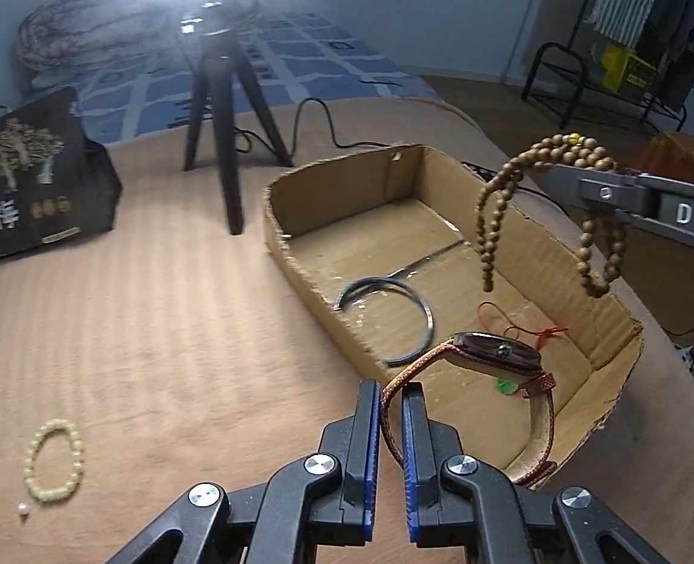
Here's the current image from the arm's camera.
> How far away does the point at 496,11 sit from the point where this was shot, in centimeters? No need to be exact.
141
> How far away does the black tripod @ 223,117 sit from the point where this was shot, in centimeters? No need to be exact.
28
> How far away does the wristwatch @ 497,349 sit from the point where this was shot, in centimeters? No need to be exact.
11
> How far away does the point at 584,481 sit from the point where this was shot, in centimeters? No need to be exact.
19
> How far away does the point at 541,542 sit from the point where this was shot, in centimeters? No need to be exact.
6
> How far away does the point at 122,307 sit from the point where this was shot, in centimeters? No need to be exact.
26
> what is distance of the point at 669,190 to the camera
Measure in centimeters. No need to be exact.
7
